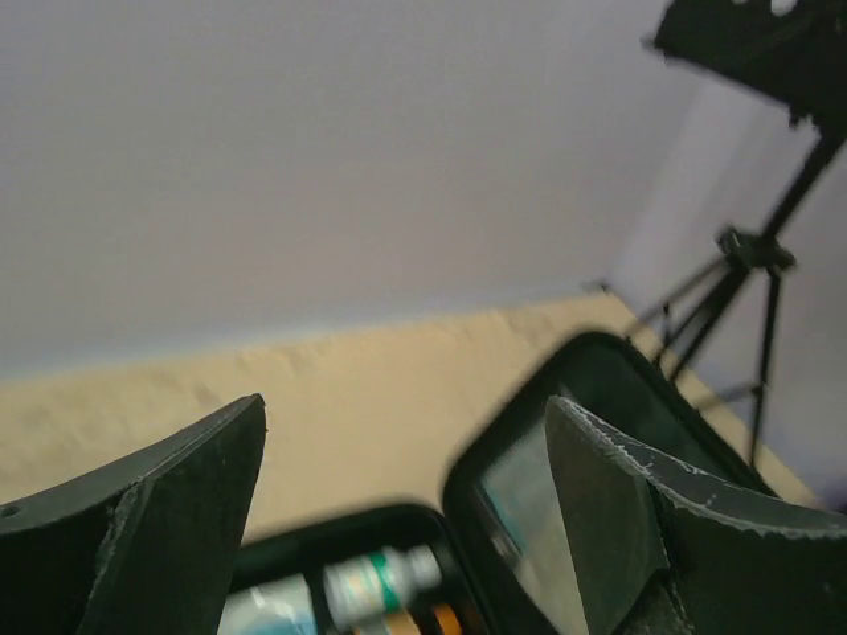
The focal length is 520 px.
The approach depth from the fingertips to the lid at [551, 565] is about 3.2 centimetres.
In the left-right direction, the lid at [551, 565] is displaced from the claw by 9.3 centimetres right.
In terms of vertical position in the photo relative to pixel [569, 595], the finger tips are further up.
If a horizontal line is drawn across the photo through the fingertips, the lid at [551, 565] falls below it.
